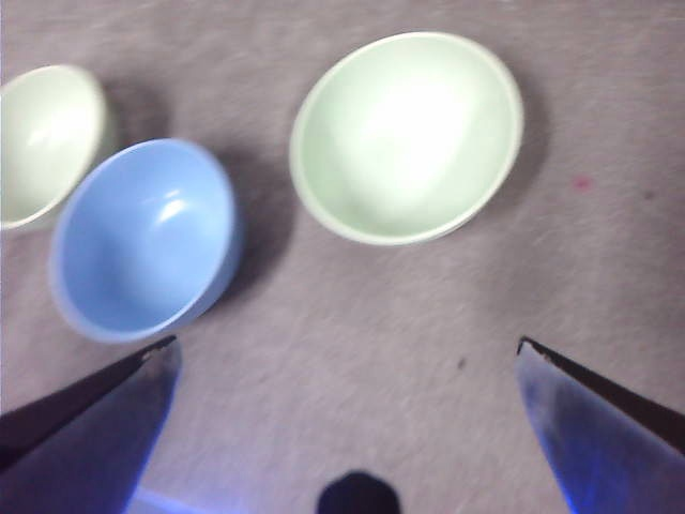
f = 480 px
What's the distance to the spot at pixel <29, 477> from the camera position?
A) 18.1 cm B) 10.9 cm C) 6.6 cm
C)
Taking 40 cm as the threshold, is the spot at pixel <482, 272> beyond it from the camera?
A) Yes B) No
B)
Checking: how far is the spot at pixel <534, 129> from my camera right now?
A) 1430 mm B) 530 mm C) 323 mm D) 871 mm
C)
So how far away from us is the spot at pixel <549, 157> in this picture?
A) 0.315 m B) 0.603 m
A)
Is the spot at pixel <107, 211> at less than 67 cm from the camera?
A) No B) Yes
B)
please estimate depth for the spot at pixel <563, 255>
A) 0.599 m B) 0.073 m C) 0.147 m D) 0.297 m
D)
